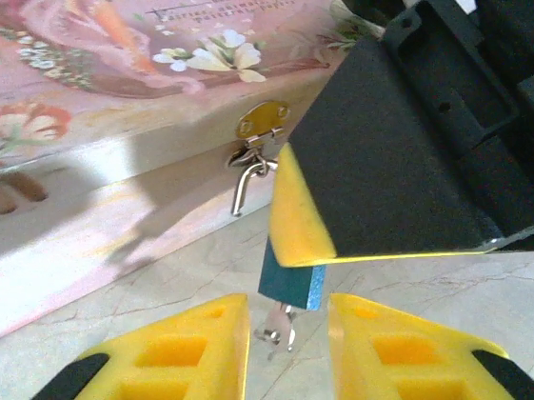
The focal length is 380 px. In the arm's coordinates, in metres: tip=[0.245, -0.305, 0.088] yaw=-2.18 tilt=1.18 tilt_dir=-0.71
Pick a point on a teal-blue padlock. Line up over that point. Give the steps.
Teal-blue padlock: pixel (291, 284)
Where the gripper would land: (248, 379)
Error right in the picture ≈ 0.005 m
Error up in the picture ≈ 0.018 m
Picture right, in the arm's axes = (cos(yaw), sin(yaw)) = (cos(-2.18), sin(-2.18)) = (-0.572, -0.820)
Picture up, in the arm's axes = (-sin(yaw), cos(yaw)) = (0.820, -0.572)
Move = error right × picture right + error up × picture up = 0.005 × (-0.572, -0.820) + 0.018 × (0.820, -0.572) = (0.012, -0.014) m
Target = tip + move = (0.245, -0.305) + (0.012, -0.014) = (0.257, -0.319) m
Distance to move = √(0.012² + (-0.014)²) = 0.018 m
Lined up to begin with (within 0.02 m)? 0.018 < 0.02, so yes
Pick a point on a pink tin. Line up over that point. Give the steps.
Pink tin: pixel (129, 57)
Where the gripper would land: (248, 379)
Error right in the picture ≈ -0.055 m
Error up in the picture ≈ 0.072 m
Picture right, in the arm's axes = (cos(yaw), sin(yaw)) = (cos(-2.18), sin(-2.18)) = (-0.572, -0.820)
Picture up, in the arm's axes = (-sin(yaw), cos(yaw)) = (0.820, -0.572)
Move = error right × picture right + error up × picture up = -0.055 × (-0.572, -0.820) + 0.072 × (0.820, -0.572) = (0.090, 0.004) m
Target = tip + move = (0.245, -0.305) + (0.090, 0.004) = (0.335, -0.301) m
Distance to move = √(0.090² + 0.004²) = 0.090 m
Lined up to begin with (within 0.02 m)? 0.090 ≥ 0.02, so no
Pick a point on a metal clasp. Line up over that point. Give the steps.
Metal clasp: pixel (251, 148)
Where the gripper would land: (248, 379)
Error right in the picture ≈ -0.012 m
Error up in the picture ≈ 0.064 m
Picture right, in the arm's axes = (cos(yaw), sin(yaw)) = (cos(-2.18), sin(-2.18)) = (-0.572, -0.820)
Picture up, in the arm's axes = (-sin(yaw), cos(yaw)) = (0.820, -0.572)
Move = error right × picture right + error up × picture up = -0.012 × (-0.572, -0.820) + 0.064 × (0.820, -0.572) = (0.059, -0.027) m
Target = tip + move = (0.245, -0.305) + (0.059, -0.027) = (0.304, -0.332) m
Distance to move = √(0.059² + (-0.027)²) = 0.065 m
Lined up to begin with (within 0.02 m)? 0.065 ≥ 0.02, so no
